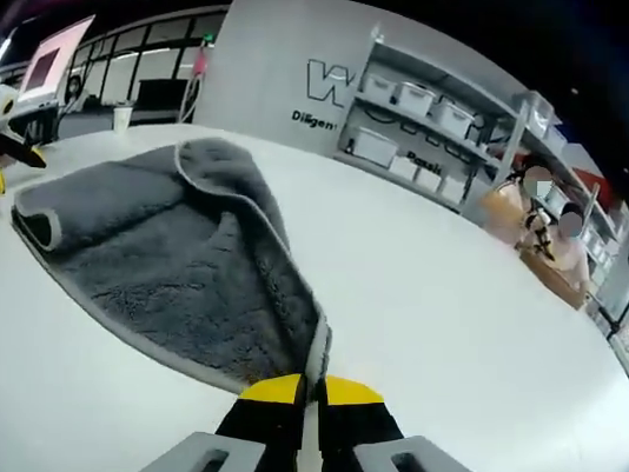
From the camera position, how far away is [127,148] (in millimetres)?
418

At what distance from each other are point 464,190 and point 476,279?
7.800ft

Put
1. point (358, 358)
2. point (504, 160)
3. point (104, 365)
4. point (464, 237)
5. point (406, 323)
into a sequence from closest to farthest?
point (104, 365)
point (358, 358)
point (406, 323)
point (464, 237)
point (504, 160)

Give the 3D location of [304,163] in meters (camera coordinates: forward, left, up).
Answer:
(0.730, 0.028, 0.221)

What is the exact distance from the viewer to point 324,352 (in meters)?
0.122

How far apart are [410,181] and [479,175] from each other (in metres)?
1.112

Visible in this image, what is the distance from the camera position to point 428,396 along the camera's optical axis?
0.418ft

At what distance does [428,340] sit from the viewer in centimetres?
18.0

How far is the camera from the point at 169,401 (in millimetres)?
80

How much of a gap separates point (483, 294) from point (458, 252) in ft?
0.531

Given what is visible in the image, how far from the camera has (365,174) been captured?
3.093 ft

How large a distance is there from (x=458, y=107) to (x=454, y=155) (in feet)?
1.913

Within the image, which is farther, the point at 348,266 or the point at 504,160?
the point at 504,160

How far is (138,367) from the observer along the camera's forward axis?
8.8 centimetres

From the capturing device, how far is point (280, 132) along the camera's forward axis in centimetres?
258.1

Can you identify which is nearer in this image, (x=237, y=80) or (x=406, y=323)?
(x=406, y=323)

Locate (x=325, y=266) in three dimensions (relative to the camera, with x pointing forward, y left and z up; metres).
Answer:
(0.234, -0.011, -0.029)

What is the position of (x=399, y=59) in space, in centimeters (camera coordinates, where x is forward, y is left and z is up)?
(180.6, -80.4, 167.4)

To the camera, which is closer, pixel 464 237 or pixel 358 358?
pixel 358 358

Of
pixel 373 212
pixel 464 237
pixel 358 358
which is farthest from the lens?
pixel 464 237

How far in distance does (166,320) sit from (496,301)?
1.385ft

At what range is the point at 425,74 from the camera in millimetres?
1932

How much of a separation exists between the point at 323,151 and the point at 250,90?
1.080m
